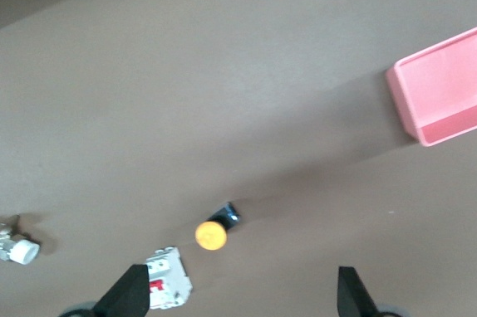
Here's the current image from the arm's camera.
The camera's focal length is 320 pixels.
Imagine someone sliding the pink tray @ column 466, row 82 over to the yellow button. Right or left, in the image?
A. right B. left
B
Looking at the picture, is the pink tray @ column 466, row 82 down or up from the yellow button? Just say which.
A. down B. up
B
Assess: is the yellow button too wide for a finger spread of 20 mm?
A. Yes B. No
A
